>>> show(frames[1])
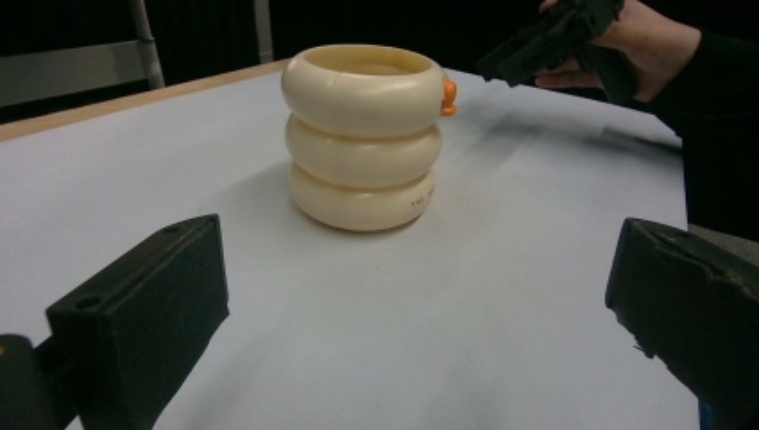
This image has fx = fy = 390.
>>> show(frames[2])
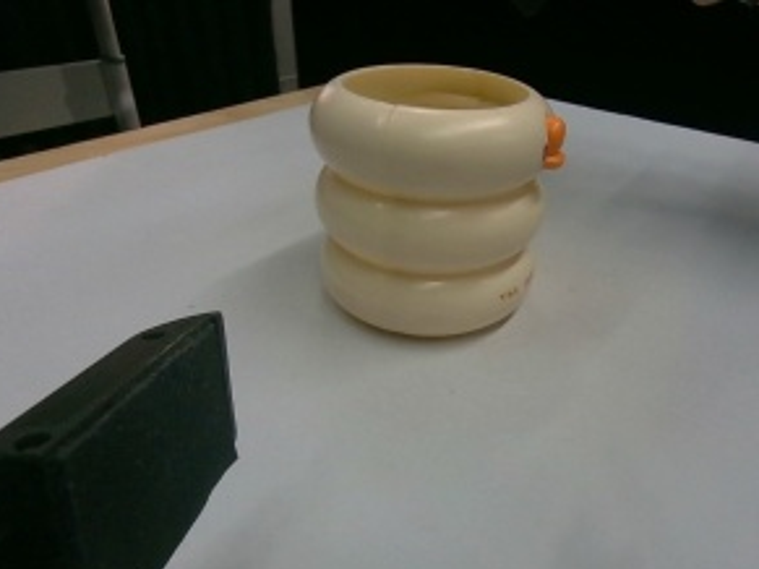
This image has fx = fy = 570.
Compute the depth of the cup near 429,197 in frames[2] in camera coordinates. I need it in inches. 8.4 inches.
